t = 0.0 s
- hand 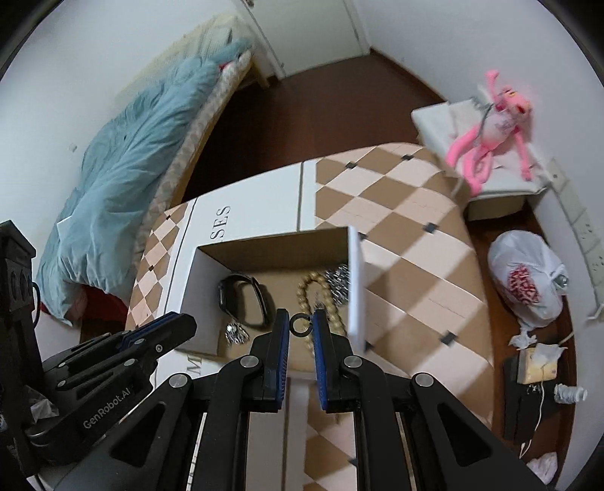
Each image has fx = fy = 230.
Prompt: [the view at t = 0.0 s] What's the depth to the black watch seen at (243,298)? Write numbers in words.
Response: two hundred seventy-eight millimetres

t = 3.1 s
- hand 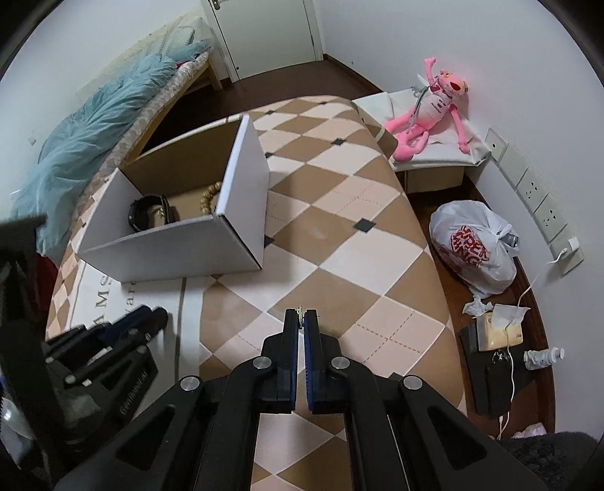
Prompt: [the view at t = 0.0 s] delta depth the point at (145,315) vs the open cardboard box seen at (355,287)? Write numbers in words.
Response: one hundred eighty millimetres

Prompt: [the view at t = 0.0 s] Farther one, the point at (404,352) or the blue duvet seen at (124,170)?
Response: the blue duvet seen at (124,170)

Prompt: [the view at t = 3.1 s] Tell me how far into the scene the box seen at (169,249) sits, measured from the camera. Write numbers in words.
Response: one hundred forty-seven millimetres

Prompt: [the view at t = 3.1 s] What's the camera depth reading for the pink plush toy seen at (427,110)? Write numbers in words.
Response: five hundred forty-one millimetres

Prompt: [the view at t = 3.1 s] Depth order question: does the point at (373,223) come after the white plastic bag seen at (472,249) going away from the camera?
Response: no

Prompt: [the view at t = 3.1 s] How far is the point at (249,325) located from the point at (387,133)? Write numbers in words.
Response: three hundred ninety-two millimetres

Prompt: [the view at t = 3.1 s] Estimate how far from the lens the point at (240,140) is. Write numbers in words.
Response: one hundred fifty-four millimetres

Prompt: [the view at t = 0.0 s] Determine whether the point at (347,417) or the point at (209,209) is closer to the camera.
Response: the point at (347,417)

